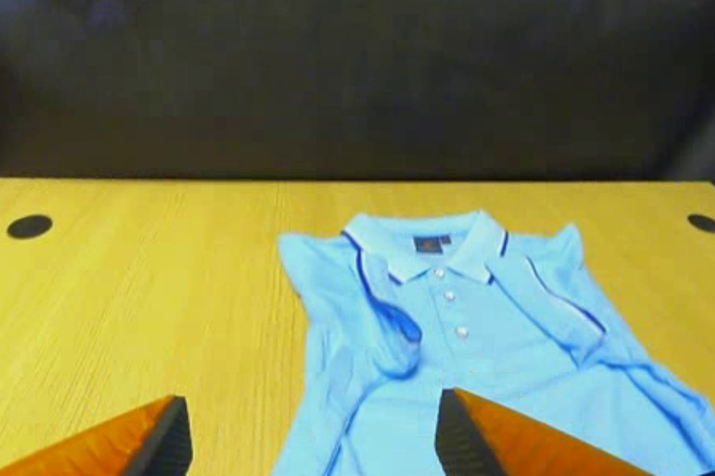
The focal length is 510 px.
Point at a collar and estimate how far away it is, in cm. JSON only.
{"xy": [383, 238], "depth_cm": 47.8}
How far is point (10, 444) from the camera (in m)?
0.237
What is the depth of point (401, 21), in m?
0.531
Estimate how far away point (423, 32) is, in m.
0.539
